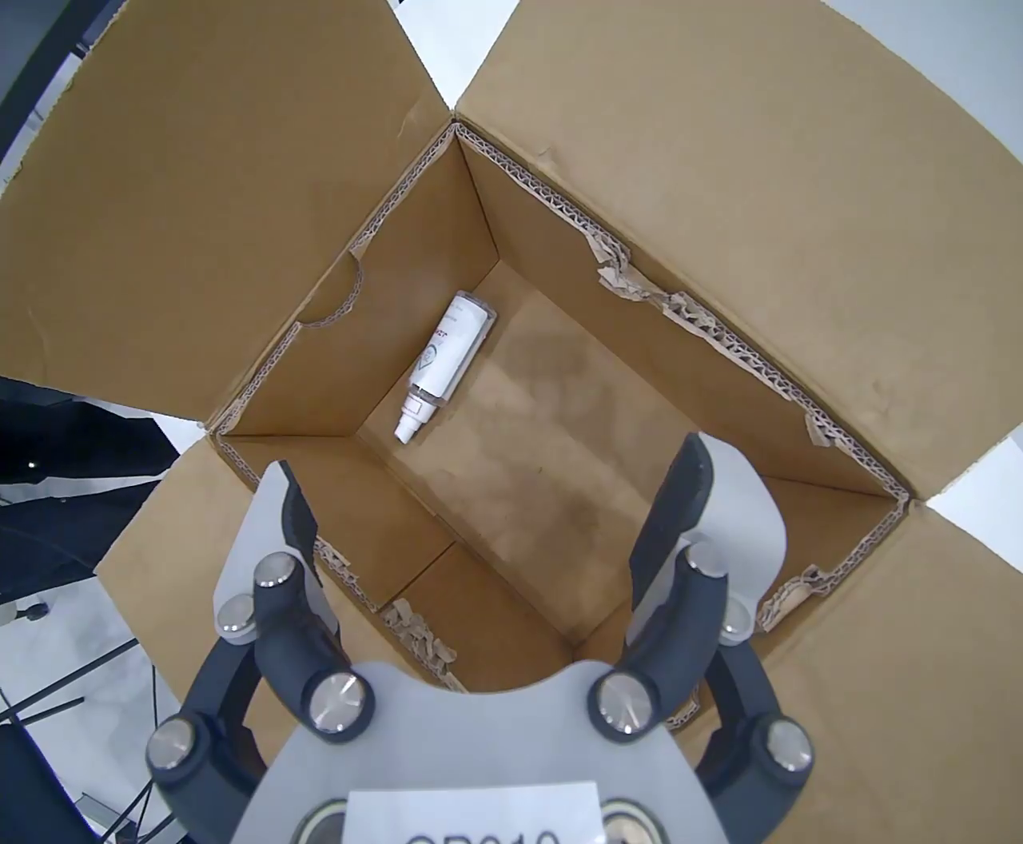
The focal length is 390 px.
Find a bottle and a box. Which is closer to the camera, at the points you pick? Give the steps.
Bottle: at (443, 360), depth ≈ 32.2 cm
Box: at (719, 158), depth ≈ 16.6 cm
Compare the depths: 16.6 < 32.2
Answer: box
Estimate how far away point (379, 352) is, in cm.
31.2
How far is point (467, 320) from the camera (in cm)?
32.0
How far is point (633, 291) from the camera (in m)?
0.20
